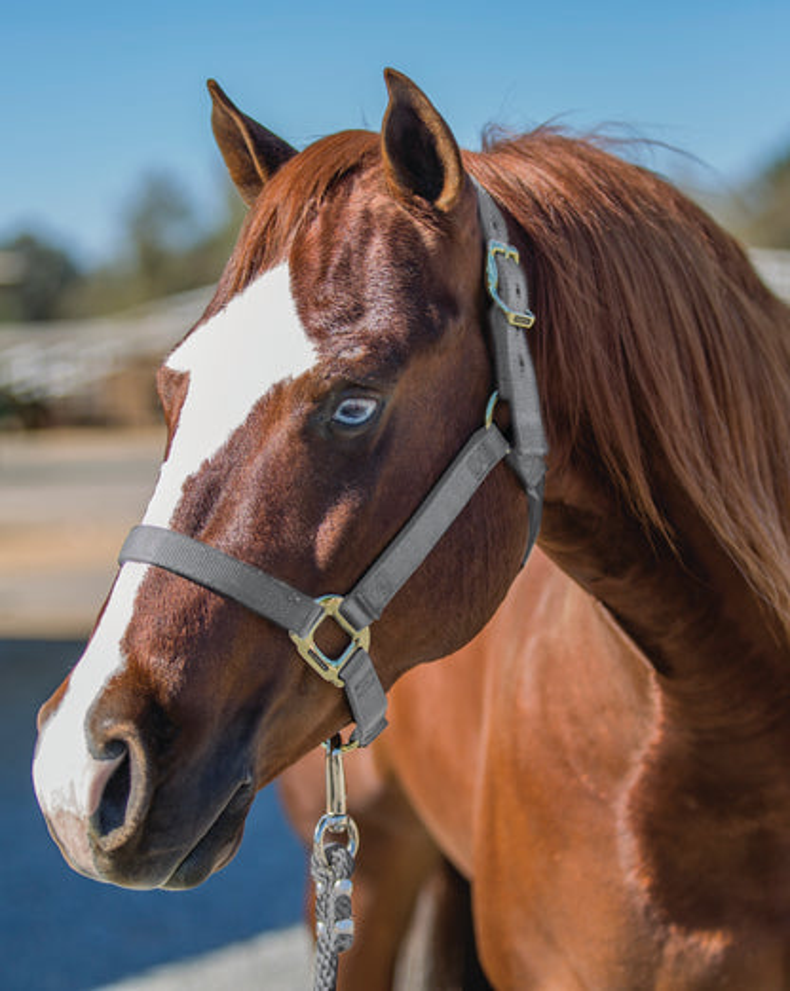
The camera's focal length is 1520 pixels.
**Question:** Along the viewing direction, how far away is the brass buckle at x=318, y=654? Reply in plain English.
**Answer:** I'd say 1109 mm.

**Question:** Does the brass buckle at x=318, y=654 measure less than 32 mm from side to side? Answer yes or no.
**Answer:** no

